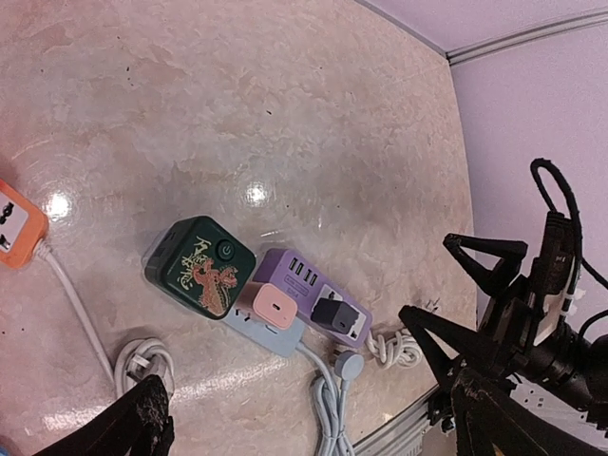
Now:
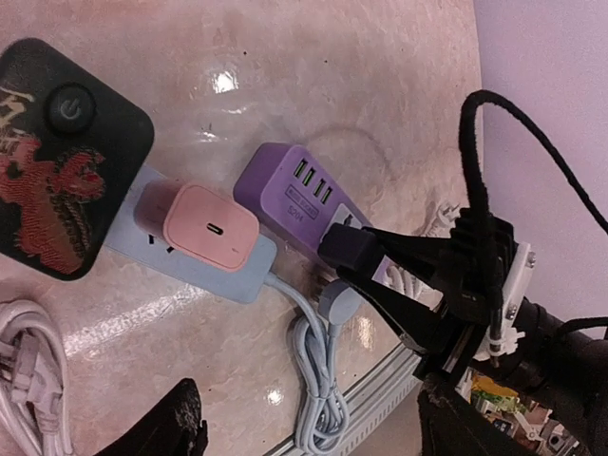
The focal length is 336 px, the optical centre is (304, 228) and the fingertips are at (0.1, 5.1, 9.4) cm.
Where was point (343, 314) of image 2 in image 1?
[352, 373]
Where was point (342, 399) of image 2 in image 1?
[350, 446]
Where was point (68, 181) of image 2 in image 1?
[223, 278]
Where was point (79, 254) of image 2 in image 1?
[223, 308]
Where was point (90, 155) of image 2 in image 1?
[232, 269]
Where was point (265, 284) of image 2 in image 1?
[296, 349]
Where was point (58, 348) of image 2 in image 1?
[171, 366]
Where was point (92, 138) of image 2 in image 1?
[233, 262]
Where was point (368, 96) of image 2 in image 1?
[368, 226]
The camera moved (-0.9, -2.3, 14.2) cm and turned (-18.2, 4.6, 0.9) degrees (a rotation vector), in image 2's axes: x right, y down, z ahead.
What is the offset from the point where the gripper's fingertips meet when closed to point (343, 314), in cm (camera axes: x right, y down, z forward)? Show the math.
In image 1: (352, 373)
Lens distortion: too large to triangulate
Depth by eye ~ 26.4 cm
Right of the camera ~ 3.1 cm
Down from the camera ~ 7.0 cm
Offset = (right, down, depth) - fingertips = (3.1, 7.0, 26.4) - (0.1, 5.1, 9.4) = (3.0, 1.9, 17.0) cm
Between the fingers? no
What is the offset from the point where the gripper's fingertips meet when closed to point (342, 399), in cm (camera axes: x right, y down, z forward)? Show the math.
In image 1: (350, 446)
Lens distortion: too large to triangulate
Depth by eye ~ 30.5 cm
Right of the camera ~ 3.8 cm
Down from the camera ~ 17.1 cm
Offset = (right, down, depth) - fingertips = (3.8, 17.1, 30.5) - (0.1, 5.1, 9.4) = (3.7, 12.0, 21.1) cm
Between the fingers? no
